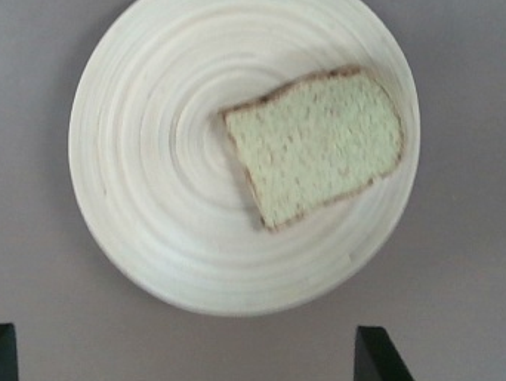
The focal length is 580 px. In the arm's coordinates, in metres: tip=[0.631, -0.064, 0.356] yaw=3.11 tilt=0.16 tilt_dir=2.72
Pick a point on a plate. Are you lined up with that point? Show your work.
Plate: pixel (150, 151)
Where the gripper would land: (151, 157)
Error right in the picture ≈ -0.001 m
Error up in the picture ≈ 0.005 m
Picture right, in the arm's axes = (cos(yaw), sin(yaw)) = (cos(3.11), sin(3.11)) = (-1.000, 0.032)
Picture up, in the arm's axes = (-sin(yaw), cos(yaw)) = (-0.032, -1.000)
Move = error right · picture right + error up · picture up = -0.001 · (-1.000, 0.032) + 0.005 · (-0.032, -1.000) = (0.001, -0.005) m
Target = tip + move = (0.631, -0.064) + (0.001, -0.005) = (0.632, -0.069) m
Distance to move = √(0.001² + (-0.005)²) = 0.005 m
Lined up (within 0.02 m)? 0.005 < 0.02, so yes
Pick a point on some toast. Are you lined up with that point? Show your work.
Toast: pixel (314, 146)
Where the gripper would land: (151, 157)
Error right in the picture ≈ 0.141 m
Error up in the picture ≈ 0.007 m
Picture right, in the arm's axes = (cos(yaw), sin(yaw)) = (cos(3.11), sin(3.11)) = (-1.000, 0.032)
Picture up, in the arm's axes = (-sin(yaw), cos(yaw)) = (-0.032, -1.000)
Move = error right · picture right + error up · picture up = 0.141 · (-1.000, 0.032) + 0.007 · (-0.032, -1.000) = (-0.141, -0.002) m
Target = tip + move = (0.631, -0.064) + (-0.141, -0.002) = (0.490, -0.066) m
Distance to move = √((-0.141)² + (-0.002)²) = 0.141 m
Lined up (within 0.02 m)? 0.141 ≥ 0.02, so no
